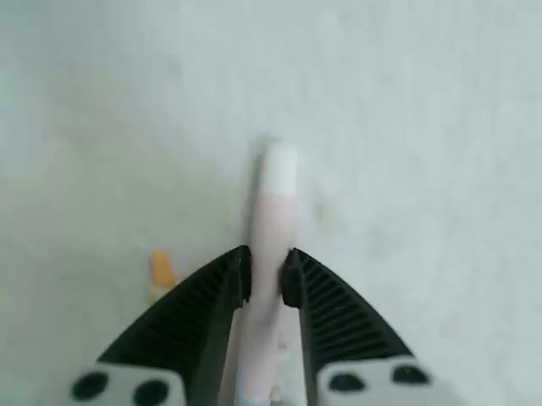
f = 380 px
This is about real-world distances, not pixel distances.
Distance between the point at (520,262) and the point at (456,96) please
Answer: 6.3cm.
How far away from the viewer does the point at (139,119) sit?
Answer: 13.4cm.
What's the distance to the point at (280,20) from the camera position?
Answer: 12.8cm.
